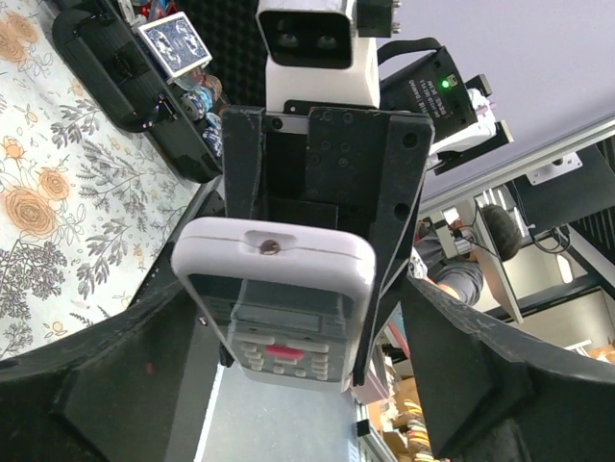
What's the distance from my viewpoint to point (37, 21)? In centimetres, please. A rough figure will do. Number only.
42
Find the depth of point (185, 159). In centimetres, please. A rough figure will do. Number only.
53
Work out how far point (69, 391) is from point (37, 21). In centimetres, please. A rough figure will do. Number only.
49
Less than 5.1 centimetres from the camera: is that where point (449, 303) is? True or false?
false
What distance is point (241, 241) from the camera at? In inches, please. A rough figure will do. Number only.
4
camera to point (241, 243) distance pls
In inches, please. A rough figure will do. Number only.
4
